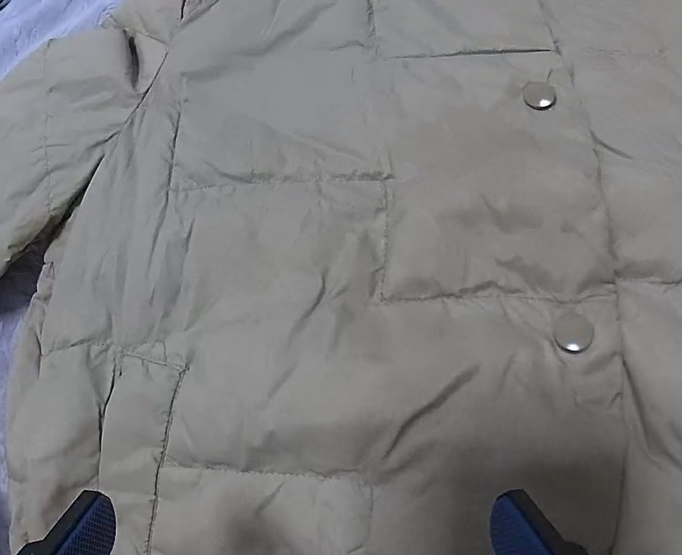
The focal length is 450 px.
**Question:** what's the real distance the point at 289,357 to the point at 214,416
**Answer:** 1.7in.

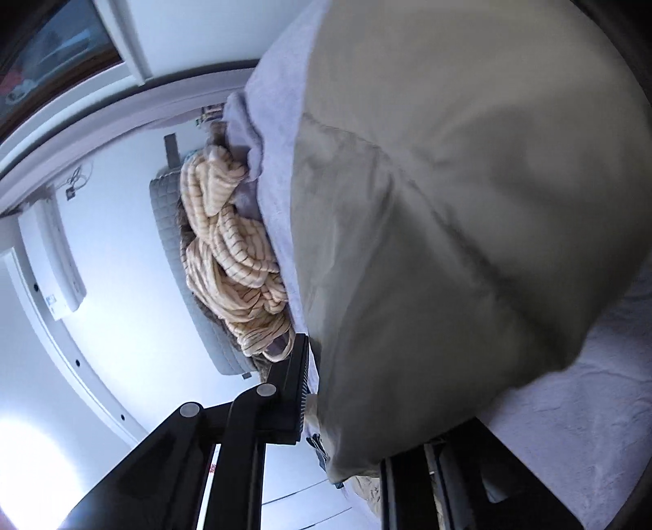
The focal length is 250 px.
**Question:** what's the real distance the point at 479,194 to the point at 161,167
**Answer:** 73.9in.

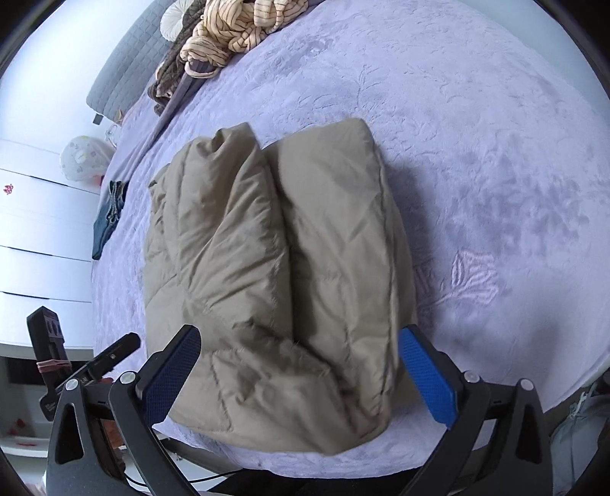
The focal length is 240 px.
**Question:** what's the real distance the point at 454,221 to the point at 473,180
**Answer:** 1.9in.

